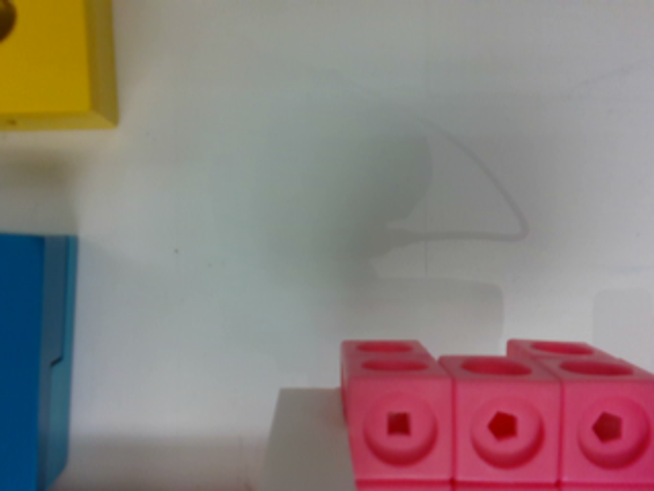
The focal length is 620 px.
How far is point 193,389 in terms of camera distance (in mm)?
194

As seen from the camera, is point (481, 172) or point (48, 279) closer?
point (48, 279)

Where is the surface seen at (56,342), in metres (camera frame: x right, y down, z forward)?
(-0.075, 0.027, 0.175)

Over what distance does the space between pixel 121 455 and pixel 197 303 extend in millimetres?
51

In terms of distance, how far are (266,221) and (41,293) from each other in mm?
66

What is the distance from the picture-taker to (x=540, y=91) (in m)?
0.20

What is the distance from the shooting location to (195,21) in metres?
0.19

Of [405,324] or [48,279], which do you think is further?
[405,324]

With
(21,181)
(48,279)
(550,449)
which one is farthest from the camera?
(21,181)

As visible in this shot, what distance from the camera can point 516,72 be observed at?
0.20m

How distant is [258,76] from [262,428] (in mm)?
109

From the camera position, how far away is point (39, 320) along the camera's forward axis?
163mm

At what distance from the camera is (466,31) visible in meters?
0.20

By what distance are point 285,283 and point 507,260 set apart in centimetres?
7.2

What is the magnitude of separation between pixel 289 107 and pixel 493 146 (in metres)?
0.07

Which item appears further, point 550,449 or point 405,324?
point 405,324

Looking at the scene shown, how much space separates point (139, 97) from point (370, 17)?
7.5cm

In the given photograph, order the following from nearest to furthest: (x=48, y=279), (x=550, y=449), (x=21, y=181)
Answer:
1. (x=550, y=449)
2. (x=48, y=279)
3. (x=21, y=181)

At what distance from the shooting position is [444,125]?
0.649ft

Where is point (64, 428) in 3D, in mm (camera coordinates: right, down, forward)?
(-78, 54, 186)

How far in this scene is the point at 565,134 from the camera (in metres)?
0.20

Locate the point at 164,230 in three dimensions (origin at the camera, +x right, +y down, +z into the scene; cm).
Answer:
(-5.0, -0.4, 19.2)

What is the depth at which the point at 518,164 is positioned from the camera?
20.0 cm
